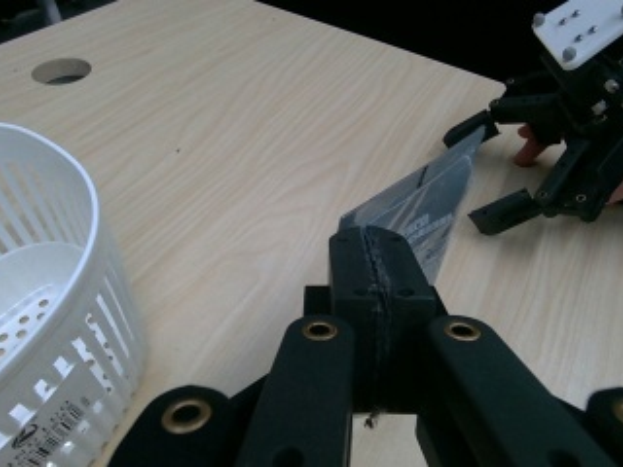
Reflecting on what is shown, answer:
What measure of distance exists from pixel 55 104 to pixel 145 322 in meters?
0.239

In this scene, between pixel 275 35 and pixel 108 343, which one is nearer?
pixel 108 343

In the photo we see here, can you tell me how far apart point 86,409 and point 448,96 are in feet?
1.288

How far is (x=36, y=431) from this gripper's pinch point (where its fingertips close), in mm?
118

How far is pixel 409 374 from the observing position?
3.15 inches

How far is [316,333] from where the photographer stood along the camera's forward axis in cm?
7.3

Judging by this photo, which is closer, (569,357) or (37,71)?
(569,357)

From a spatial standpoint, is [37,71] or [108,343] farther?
[37,71]

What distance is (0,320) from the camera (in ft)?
0.746

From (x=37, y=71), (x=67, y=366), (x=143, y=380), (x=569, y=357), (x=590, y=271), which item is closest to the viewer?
(x=67, y=366)

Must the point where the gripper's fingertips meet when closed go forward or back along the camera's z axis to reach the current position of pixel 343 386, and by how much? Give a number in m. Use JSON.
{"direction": "back", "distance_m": 0.054}

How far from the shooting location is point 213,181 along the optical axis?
1.028 ft

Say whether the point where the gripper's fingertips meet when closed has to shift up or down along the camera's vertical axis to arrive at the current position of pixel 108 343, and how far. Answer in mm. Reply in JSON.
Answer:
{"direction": "down", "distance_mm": 35}

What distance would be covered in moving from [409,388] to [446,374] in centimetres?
1.8

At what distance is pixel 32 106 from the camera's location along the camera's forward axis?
1.183 feet

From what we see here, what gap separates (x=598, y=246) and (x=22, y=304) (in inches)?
14.56

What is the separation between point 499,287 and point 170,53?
0.379 metres

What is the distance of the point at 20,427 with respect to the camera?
5.10 inches

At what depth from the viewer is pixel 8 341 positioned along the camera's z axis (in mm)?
221

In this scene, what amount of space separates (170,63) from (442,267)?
328mm

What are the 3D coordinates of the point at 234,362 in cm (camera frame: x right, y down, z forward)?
(-4.0, 6.8, 22.3)

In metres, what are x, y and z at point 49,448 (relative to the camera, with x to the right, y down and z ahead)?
(-0.089, 0.074, 0.147)

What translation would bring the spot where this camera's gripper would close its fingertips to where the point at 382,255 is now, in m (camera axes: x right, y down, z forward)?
(0.003, -0.002, -0.015)

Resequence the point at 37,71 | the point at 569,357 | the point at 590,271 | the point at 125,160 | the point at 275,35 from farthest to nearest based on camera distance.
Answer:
the point at 275,35, the point at 37,71, the point at 125,160, the point at 590,271, the point at 569,357

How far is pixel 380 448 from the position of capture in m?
0.200

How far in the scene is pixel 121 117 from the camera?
35.6cm

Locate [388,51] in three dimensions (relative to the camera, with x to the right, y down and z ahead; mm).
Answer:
(86, -202, 466)
